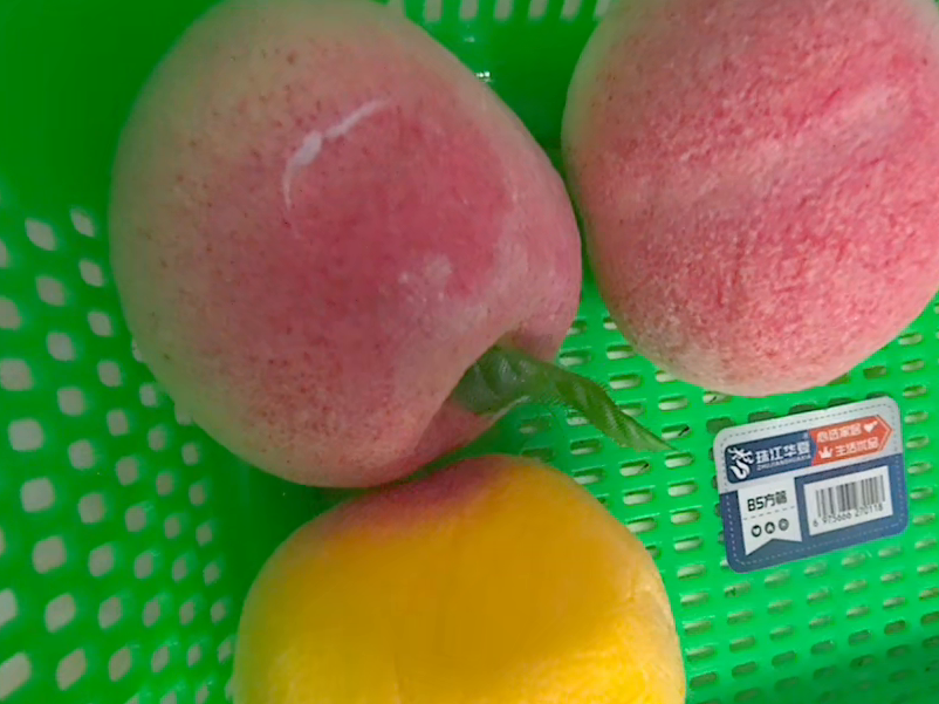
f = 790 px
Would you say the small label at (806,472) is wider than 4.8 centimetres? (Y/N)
N
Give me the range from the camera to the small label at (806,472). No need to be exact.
20 centimetres
